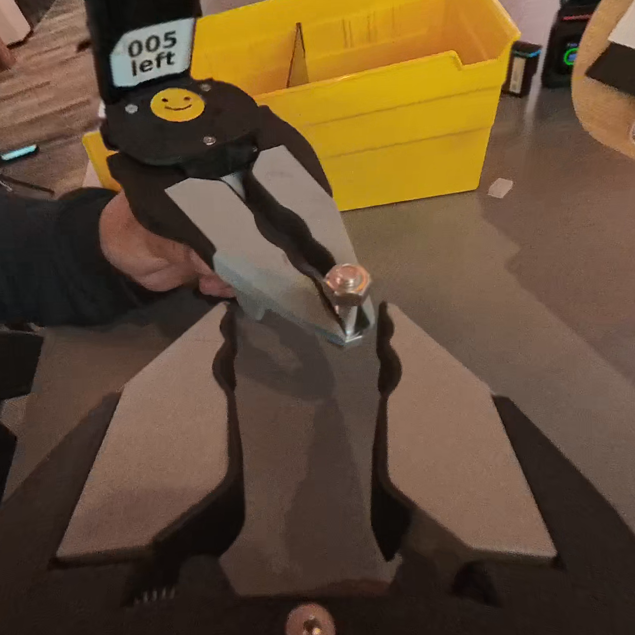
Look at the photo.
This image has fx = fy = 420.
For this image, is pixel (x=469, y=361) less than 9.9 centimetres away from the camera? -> no
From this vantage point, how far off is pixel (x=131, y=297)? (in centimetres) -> About 30.9 centimetres.
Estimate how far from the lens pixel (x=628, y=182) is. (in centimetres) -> That's 30.1 centimetres.
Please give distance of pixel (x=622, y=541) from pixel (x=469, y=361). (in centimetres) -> Just about 17.4 centimetres.
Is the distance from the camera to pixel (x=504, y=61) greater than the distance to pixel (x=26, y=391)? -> no
